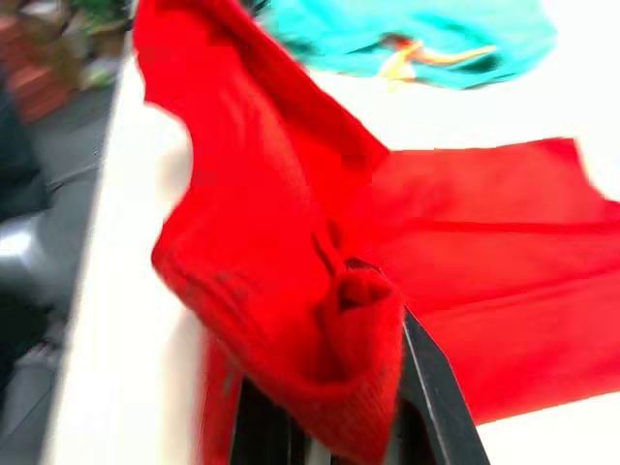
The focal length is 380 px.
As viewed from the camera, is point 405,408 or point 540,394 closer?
point 405,408

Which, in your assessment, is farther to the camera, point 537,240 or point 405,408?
point 537,240

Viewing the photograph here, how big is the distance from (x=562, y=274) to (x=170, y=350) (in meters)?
0.223

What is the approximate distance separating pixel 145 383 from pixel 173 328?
0.099ft

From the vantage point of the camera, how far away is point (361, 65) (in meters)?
0.368

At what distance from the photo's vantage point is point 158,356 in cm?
20.1

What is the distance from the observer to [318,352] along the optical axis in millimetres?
66

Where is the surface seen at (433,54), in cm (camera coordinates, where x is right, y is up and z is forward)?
(12.0, 17.1, 36.5)

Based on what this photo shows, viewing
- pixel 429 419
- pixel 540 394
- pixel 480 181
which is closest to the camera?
pixel 429 419

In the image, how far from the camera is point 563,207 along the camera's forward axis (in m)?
0.246

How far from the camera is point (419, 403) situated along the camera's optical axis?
0.198 feet

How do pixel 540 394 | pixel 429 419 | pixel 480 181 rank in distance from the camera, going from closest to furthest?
pixel 429 419 < pixel 540 394 < pixel 480 181

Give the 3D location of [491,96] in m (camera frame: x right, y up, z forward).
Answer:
(0.170, 0.126, 0.353)

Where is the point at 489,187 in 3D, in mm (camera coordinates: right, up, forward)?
(122, 29, 256)

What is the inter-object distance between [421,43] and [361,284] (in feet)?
1.248

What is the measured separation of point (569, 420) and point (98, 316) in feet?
0.804

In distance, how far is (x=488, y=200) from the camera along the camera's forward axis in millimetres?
250

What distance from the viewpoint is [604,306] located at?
203 millimetres

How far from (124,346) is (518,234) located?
9.45 inches

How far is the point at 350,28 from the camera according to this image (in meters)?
0.391

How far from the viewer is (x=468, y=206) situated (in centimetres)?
24.7

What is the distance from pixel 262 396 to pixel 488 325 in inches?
6.63

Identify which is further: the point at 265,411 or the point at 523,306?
the point at 523,306
